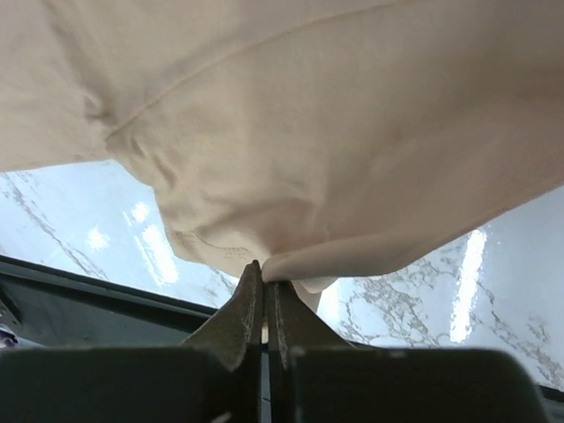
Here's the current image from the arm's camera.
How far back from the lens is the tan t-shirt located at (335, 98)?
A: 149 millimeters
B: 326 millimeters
A
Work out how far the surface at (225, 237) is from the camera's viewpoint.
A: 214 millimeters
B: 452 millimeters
A
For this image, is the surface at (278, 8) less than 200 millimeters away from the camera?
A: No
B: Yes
B
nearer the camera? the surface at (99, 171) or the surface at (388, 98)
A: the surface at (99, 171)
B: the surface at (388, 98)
B
